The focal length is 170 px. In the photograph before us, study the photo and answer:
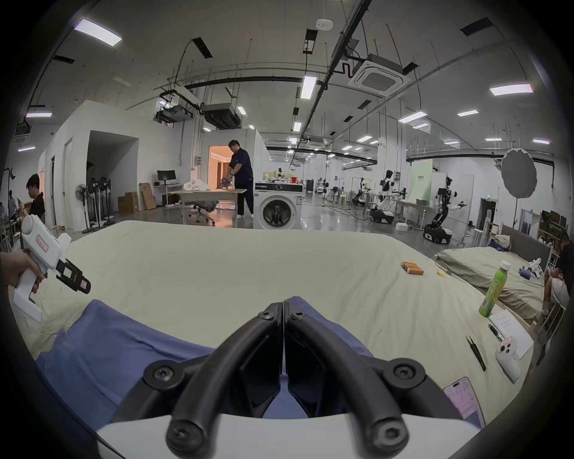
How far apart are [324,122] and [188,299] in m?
9.535

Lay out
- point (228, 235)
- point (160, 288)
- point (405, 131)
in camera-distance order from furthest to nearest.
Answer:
1. point (405, 131)
2. point (228, 235)
3. point (160, 288)

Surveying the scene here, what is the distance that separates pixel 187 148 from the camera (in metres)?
5.316

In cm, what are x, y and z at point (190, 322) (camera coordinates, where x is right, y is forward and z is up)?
(-20.1, 28.1, -19.2)

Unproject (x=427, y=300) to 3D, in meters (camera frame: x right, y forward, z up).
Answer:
(0.415, 0.361, -0.210)

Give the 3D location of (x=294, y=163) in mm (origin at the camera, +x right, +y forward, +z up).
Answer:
(351, 7444, 3038)

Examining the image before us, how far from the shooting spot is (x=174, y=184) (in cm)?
503.3

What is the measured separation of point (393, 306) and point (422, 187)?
208.32 inches

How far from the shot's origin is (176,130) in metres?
5.014

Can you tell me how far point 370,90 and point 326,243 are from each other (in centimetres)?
408.4

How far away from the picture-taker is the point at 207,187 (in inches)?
81.56

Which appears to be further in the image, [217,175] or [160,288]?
[217,175]

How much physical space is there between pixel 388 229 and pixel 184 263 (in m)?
4.370

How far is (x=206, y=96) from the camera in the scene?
4.740 metres

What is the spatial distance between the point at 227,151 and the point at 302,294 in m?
7.256

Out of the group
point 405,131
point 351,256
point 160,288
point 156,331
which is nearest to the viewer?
point 156,331

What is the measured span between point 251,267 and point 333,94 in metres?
8.095

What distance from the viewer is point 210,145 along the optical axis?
600.2cm

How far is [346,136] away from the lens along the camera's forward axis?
7.376 meters

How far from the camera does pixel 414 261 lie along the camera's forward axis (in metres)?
0.630

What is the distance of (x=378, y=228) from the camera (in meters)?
3.784

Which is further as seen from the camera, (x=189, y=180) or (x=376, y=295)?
(x=189, y=180)

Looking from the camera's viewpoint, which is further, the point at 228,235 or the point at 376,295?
the point at 228,235
